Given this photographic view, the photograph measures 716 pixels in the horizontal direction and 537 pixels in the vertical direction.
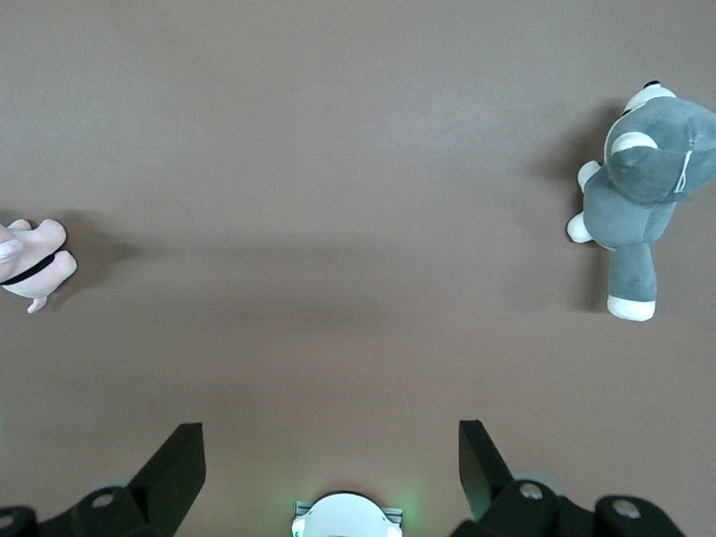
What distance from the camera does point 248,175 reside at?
0.628 meters

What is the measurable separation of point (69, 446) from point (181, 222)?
0.461 metres

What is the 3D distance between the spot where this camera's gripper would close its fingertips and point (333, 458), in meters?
0.609

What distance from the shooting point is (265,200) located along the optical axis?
0.634m

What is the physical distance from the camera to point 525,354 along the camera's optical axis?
65.5cm

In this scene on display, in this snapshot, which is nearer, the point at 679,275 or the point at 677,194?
the point at 677,194

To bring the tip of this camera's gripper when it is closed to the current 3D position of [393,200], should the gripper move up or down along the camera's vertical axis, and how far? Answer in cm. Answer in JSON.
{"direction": "up", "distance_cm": 15.9}

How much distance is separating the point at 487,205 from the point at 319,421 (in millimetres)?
428

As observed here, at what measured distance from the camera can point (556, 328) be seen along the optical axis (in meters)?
0.643

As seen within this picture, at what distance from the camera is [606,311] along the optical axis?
63.3 centimetres

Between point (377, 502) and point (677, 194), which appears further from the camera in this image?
point (377, 502)

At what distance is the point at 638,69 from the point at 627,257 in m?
0.250

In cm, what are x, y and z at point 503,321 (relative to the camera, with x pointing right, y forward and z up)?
(21.4, 64.7, -7.7)

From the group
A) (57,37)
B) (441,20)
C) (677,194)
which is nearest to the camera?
(677,194)

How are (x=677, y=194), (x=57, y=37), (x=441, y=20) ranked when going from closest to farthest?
(x=677, y=194), (x=441, y=20), (x=57, y=37)

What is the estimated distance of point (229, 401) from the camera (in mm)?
708

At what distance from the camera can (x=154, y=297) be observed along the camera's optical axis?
0.678 metres

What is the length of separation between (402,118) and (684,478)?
71.0 centimetres

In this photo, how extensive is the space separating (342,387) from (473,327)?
0.226 meters

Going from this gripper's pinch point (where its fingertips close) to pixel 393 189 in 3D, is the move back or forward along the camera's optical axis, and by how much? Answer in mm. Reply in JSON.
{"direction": "forward", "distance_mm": 454}

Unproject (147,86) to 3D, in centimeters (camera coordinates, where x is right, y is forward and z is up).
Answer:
(-30.4, 61.1, 26.1)

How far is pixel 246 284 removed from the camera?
663 mm

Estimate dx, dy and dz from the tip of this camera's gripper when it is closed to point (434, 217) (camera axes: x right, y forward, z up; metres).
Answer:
(0.117, 0.458, 0.135)

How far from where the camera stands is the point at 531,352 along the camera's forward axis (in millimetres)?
654

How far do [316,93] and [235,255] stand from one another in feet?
0.863

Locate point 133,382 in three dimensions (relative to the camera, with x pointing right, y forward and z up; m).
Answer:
(-0.376, 0.713, -0.185)

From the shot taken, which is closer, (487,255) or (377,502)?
(487,255)
